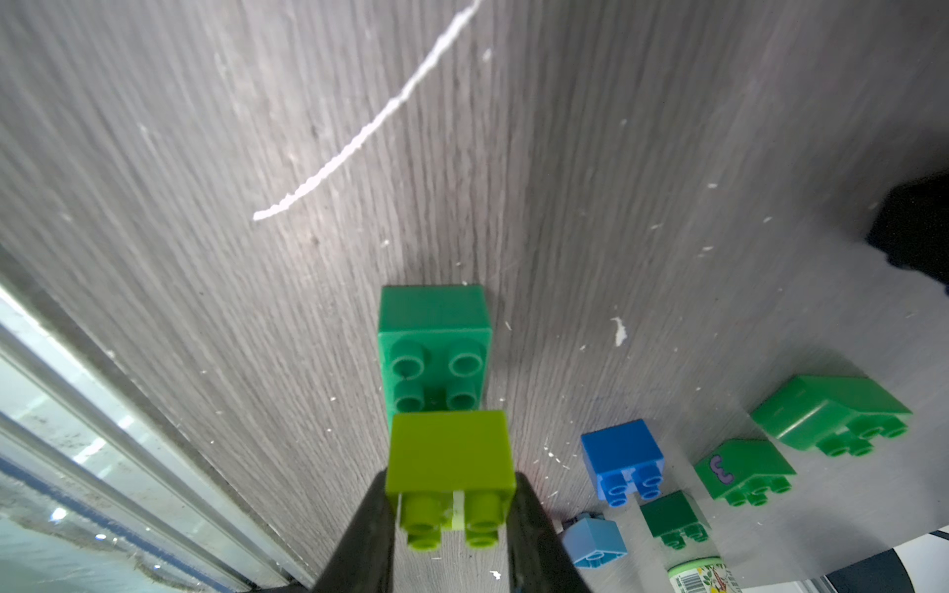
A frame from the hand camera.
**Give me the width of the blue brick @ [624, 460], please. (Unit: cm) Digits only.**
3.4

**What distance separates the green brick @ [450, 476] from the blue brick @ [624, 460]? (Unit: cm) Digits only.**
11.8

**I'm about to grab the green brick @ [450, 476]. How wide is it? (Unit: cm) Digits only.**
3.0

